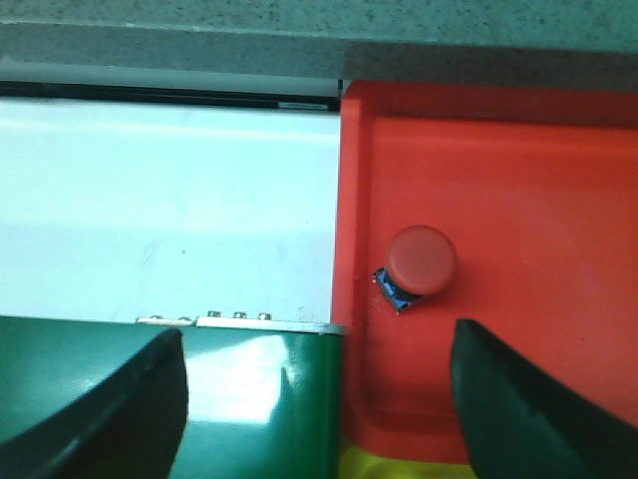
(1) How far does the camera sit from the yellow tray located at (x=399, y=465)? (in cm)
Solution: 27.3 cm
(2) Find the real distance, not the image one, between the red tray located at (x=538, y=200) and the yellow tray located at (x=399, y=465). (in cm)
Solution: 20.4 cm
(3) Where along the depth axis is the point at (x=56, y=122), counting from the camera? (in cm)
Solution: 38.0 cm
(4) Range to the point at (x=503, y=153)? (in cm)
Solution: 36.4 cm
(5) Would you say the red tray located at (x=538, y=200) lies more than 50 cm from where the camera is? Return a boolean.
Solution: false
